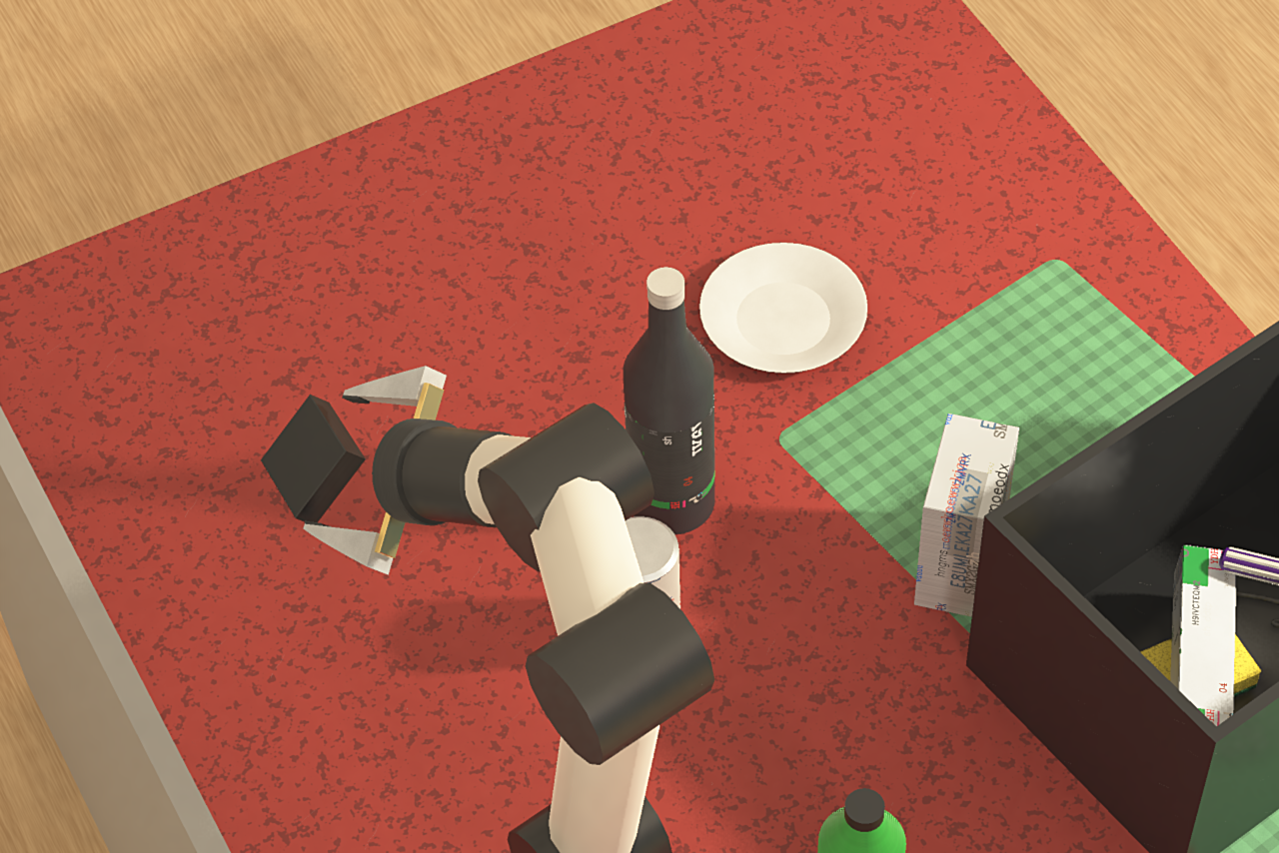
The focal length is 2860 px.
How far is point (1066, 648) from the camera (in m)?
2.239
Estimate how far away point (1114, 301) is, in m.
2.649
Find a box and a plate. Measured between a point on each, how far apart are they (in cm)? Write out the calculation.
Box: pixel (1204, 632), depth ≈ 234.0 cm
Plate: pixel (783, 307), depth ≈ 265.0 cm
Difference in the image plane ≈ 43.1 cm
Depth difference = 265.0 - 234.0 = 31.0 cm
Distance = √(difference in the image plane² + depth difference²) = √(43.1² + 31.0²) = 53.1 cm
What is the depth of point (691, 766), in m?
2.364
